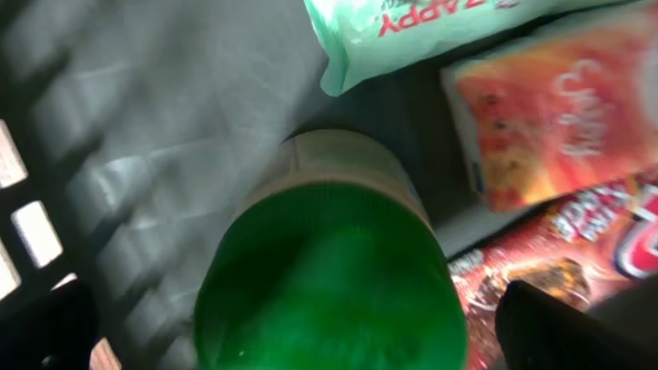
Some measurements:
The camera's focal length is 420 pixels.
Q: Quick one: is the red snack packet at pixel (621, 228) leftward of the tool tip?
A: no
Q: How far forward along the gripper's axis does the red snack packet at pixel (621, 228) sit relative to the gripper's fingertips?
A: 54 mm
